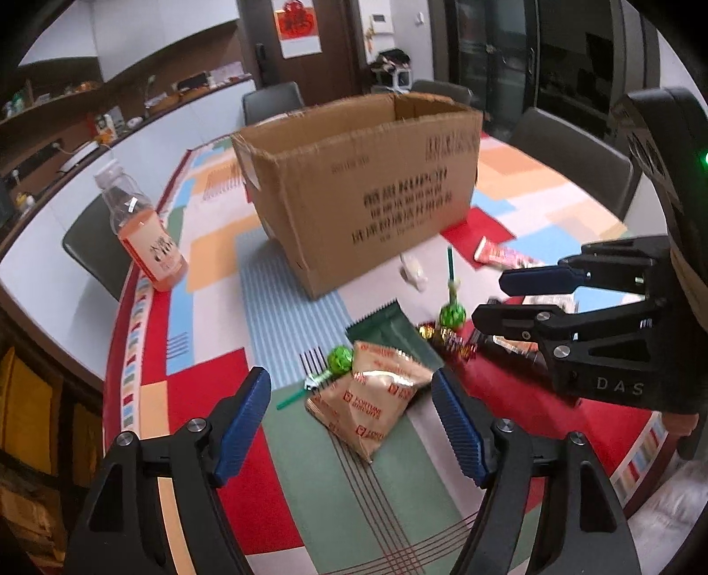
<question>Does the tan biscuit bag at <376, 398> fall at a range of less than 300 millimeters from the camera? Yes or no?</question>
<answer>Yes</answer>
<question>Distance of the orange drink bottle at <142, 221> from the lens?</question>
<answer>Approximately 249 millimeters</answer>
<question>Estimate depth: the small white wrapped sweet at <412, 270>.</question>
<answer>Approximately 274 millimeters</answer>
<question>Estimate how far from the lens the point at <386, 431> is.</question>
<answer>Approximately 170 millimeters</answer>
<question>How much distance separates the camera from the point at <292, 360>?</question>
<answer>Approximately 236 millimeters</answer>
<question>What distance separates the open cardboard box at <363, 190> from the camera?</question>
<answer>Approximately 211 millimeters</answer>
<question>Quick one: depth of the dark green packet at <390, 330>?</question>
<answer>Approximately 232 millimeters</answer>
